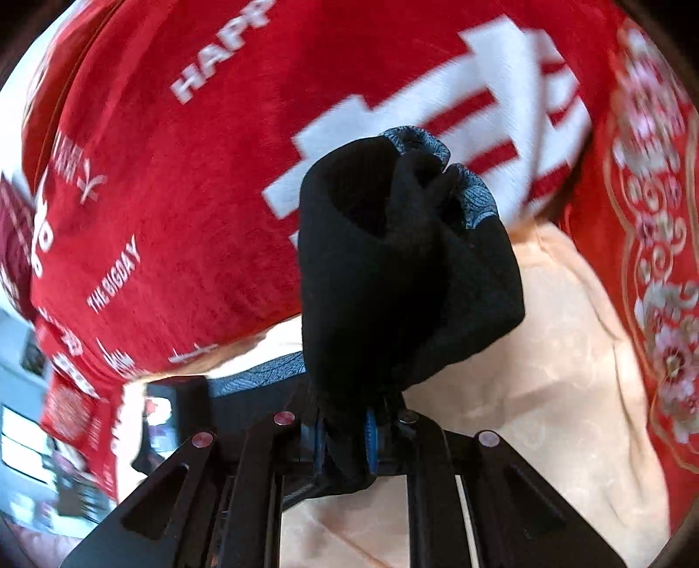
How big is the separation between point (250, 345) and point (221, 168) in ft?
0.844

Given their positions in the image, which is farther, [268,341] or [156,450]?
[268,341]

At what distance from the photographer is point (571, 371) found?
15.8 centimetres

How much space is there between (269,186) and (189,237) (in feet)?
0.384

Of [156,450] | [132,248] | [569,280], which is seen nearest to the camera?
[156,450]

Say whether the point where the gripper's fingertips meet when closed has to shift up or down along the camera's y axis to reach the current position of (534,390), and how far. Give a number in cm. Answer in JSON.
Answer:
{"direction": "down", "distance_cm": 4.1}

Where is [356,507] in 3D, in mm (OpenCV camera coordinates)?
(7, 186, 183)

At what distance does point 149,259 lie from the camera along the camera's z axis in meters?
0.282

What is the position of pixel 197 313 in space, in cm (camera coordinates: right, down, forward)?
(-20.5, 2.6, 32.6)

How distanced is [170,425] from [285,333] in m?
0.249

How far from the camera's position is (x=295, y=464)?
6.8 cm

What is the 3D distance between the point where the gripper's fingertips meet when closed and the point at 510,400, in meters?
0.146

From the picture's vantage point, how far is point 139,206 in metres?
0.238

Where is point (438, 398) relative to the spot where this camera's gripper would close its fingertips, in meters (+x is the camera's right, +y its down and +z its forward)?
(0.074, 0.050, 0.077)

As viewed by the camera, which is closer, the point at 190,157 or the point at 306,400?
the point at 306,400

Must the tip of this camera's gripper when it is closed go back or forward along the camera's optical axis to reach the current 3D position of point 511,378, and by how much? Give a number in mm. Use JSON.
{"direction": "forward", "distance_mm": 56}

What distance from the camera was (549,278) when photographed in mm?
209

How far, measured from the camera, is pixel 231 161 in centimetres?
20.5

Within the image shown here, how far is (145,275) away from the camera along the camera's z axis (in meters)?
0.300

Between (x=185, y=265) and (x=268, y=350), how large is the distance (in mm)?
166

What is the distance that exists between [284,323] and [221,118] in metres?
0.250

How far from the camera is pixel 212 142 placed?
19.5cm

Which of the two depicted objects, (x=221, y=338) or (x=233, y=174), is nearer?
(x=233, y=174)

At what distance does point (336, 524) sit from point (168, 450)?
0.176 metres

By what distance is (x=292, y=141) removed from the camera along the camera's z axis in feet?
0.631

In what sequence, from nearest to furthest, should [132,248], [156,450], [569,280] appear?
[156,450] → [569,280] → [132,248]

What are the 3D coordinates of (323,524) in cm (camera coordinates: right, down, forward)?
(-2.3, 21.3, 18.1)
